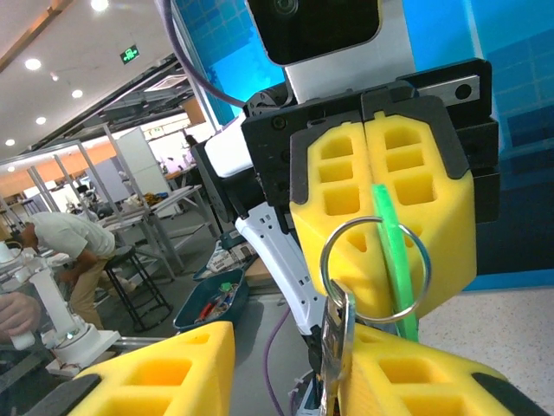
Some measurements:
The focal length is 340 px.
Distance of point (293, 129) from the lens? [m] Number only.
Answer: 0.14
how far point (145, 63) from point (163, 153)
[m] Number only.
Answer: 1.25
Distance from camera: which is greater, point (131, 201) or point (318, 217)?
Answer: point (131, 201)
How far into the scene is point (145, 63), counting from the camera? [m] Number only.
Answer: 3.97
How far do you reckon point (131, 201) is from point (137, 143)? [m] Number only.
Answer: 0.95
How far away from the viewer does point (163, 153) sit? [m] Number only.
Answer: 4.80
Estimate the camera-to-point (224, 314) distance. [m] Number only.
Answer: 0.81
